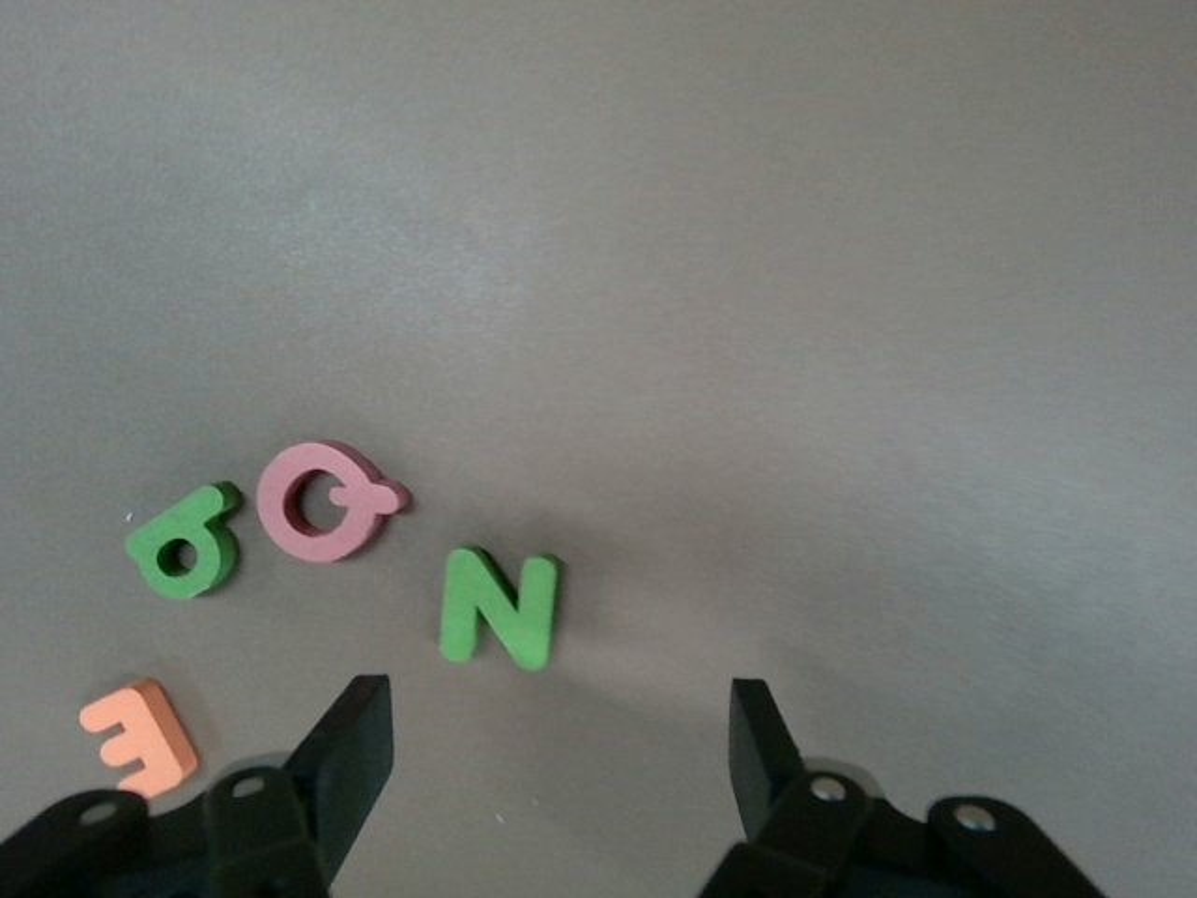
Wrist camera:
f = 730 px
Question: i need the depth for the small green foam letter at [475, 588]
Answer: Roughly 7.8 in.

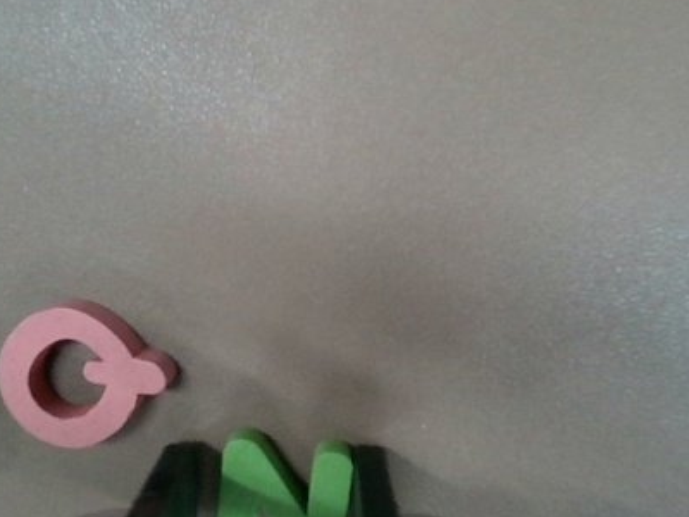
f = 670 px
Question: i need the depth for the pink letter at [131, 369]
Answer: Roughly 5.9 in.

